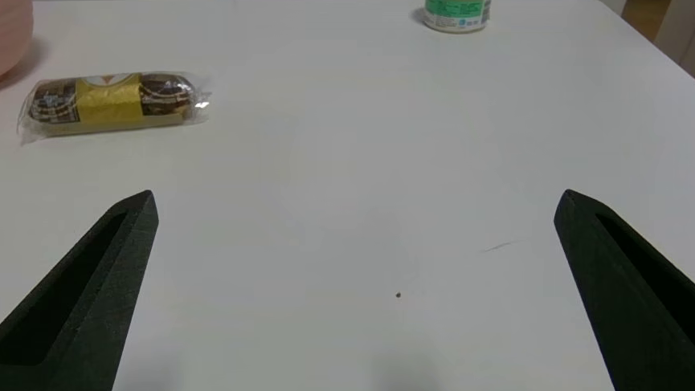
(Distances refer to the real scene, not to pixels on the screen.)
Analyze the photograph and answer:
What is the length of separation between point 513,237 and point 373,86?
0.615 feet

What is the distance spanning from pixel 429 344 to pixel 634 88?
308 mm

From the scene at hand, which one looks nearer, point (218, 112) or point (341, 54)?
point (218, 112)

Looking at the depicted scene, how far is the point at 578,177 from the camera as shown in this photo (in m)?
0.33

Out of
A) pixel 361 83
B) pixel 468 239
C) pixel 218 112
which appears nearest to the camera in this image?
pixel 468 239

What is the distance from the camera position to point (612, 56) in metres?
0.47

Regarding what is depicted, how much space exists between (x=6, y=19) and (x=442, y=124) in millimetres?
338

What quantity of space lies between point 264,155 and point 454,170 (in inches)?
4.75

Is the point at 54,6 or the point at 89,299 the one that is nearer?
the point at 89,299

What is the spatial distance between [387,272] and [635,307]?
175 mm

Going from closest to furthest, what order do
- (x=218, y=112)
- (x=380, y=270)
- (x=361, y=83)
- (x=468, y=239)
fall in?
(x=380, y=270) < (x=468, y=239) < (x=218, y=112) < (x=361, y=83)

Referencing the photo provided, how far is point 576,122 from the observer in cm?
38.0

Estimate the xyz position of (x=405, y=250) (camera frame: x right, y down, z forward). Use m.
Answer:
(0.029, 0.029, 0.272)

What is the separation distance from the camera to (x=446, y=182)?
1.052ft

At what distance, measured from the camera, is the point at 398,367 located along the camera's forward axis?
0.22m

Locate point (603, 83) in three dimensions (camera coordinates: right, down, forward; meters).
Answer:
(0.199, -0.087, 0.428)

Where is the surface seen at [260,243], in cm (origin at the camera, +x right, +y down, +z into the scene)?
(-4.6, 2.6, 27.4)

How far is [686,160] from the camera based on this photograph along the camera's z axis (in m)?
0.34

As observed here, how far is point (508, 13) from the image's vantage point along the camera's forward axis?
55.2 cm

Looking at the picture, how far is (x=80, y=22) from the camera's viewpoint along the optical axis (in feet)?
1.74

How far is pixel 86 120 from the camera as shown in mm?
347

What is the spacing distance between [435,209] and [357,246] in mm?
55

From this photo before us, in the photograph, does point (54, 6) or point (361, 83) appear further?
point (54, 6)
